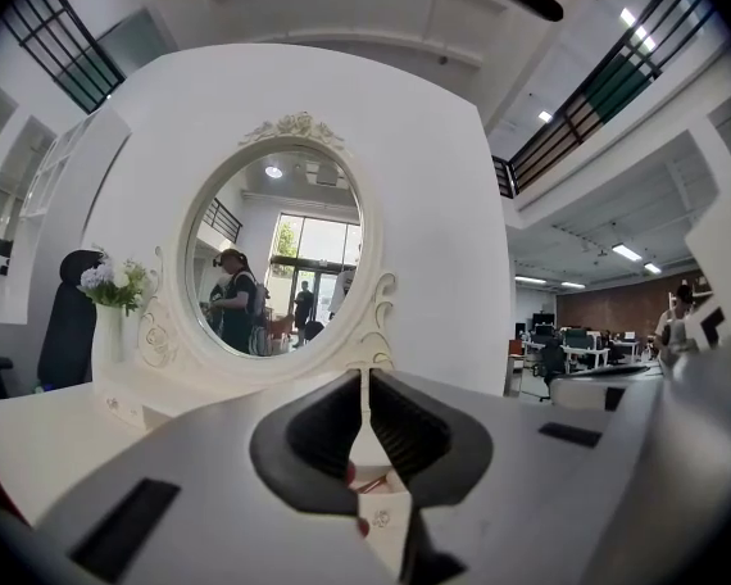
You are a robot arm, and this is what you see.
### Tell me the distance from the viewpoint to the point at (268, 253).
44.1 centimetres

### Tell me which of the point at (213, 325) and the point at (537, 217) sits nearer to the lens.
the point at (213, 325)

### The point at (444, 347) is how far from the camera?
47.3 centimetres

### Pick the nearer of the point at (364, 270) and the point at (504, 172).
the point at (364, 270)

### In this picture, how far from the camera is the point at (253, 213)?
44.7 centimetres

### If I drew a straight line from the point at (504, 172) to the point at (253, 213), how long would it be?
365.0 centimetres

